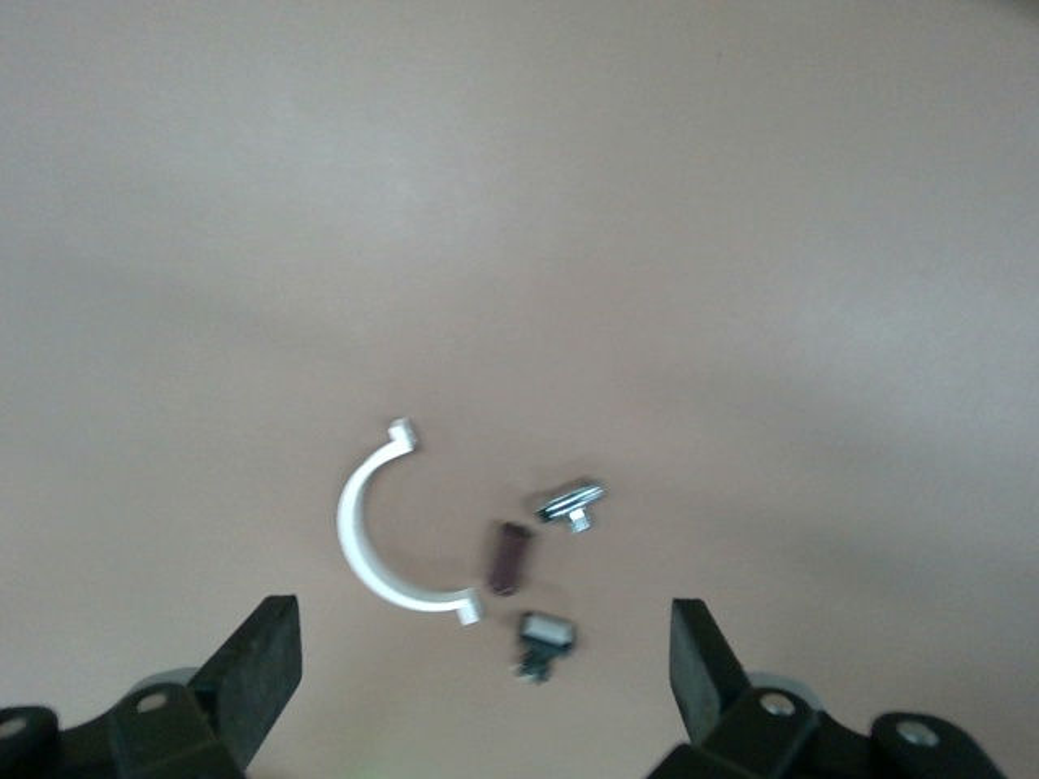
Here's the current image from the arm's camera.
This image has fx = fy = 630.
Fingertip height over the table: 40.2 centimetres
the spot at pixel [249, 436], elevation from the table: 0.0 centimetres
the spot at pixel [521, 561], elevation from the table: 2.0 centimetres
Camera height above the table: 55.0 centimetres
